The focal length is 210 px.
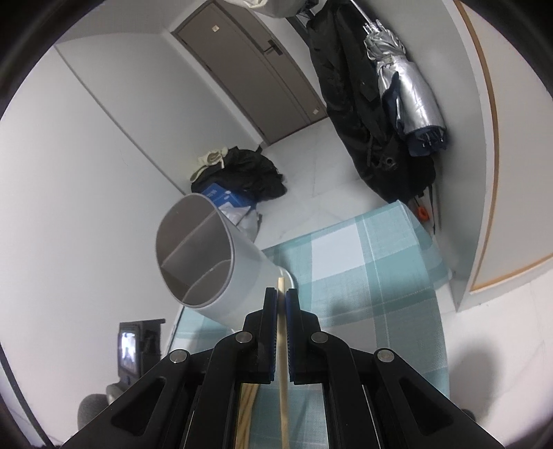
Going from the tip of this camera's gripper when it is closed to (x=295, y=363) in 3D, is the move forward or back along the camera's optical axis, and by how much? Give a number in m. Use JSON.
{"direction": "back", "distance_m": 0.062}

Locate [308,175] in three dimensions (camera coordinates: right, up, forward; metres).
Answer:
(0.180, 0.431, 1.399)

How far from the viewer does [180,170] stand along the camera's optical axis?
1.35 m

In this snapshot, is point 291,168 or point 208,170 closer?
point 208,170

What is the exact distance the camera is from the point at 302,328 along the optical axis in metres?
0.08

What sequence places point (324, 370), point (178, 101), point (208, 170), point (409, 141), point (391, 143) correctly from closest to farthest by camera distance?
point (324, 370) → point (409, 141) → point (391, 143) → point (208, 170) → point (178, 101)

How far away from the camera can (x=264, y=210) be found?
4.692 ft

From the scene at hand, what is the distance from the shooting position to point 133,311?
849 mm

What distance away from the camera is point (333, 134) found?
5.401 feet

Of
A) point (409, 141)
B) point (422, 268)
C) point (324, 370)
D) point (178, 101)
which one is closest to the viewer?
point (324, 370)

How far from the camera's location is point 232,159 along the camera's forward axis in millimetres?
1250

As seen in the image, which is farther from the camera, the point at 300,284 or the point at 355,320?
the point at 300,284

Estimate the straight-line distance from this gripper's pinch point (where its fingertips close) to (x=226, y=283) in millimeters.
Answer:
88

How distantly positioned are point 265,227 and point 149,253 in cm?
70.8

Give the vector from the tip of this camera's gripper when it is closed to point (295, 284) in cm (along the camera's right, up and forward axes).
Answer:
(1.7, -2.6, 16.5)

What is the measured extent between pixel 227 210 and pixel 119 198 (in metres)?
0.70

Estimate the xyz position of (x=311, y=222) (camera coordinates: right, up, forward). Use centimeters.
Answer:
(14.8, 8.4, 106.6)

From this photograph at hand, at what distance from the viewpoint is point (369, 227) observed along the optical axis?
27.7cm

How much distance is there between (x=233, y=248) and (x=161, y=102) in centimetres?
182.7

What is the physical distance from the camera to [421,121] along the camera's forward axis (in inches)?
8.22

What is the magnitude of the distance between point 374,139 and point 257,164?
1.06m

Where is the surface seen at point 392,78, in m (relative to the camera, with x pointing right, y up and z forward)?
(0.150, 0.219, 0.198)

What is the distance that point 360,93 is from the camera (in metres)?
0.27

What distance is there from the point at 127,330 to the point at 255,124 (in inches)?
102.16

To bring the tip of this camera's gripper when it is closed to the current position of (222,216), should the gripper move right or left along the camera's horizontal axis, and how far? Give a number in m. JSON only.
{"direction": "left", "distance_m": 0.064}

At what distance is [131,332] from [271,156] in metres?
2.18

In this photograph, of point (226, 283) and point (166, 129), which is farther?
point (166, 129)
